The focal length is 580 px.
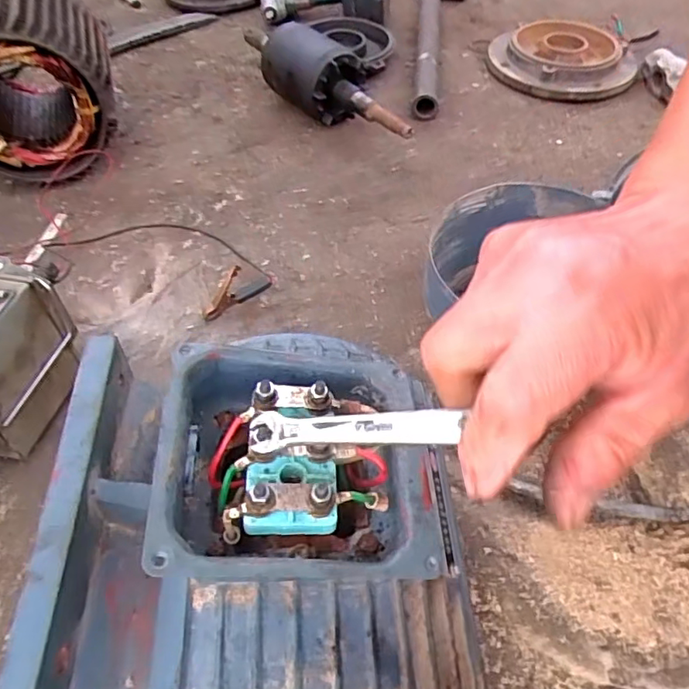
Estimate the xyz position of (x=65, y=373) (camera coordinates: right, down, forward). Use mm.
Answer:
(-263, 27, 545)

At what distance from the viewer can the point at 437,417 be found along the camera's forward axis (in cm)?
21.1

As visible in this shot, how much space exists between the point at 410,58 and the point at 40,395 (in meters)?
0.817

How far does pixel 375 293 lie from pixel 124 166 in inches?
17.43

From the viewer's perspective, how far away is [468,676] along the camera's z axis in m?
0.279

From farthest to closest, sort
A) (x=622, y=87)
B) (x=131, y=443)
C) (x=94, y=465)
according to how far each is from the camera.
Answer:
1. (x=622, y=87)
2. (x=131, y=443)
3. (x=94, y=465)

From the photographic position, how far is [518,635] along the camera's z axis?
43.2cm

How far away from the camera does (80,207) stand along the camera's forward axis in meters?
0.765

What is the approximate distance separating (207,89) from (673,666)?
3.253ft

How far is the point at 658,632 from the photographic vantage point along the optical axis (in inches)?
16.88

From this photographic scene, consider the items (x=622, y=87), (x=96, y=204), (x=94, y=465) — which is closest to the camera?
(x=94, y=465)

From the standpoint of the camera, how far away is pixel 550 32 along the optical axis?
978 mm

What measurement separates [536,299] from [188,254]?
0.590 m

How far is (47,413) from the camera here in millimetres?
531

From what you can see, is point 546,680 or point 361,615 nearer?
point 361,615

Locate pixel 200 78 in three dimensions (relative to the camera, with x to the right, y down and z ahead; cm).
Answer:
(-25.0, -46.1, 100.1)

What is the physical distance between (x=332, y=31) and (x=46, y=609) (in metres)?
1.025

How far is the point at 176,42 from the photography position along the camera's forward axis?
3.546 feet

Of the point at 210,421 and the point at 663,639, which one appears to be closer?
the point at 210,421

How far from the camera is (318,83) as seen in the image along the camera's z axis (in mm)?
829

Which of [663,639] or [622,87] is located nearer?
[663,639]

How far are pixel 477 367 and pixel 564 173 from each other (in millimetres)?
691

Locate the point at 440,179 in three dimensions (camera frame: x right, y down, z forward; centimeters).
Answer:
(13.4, -22.9, 80.0)
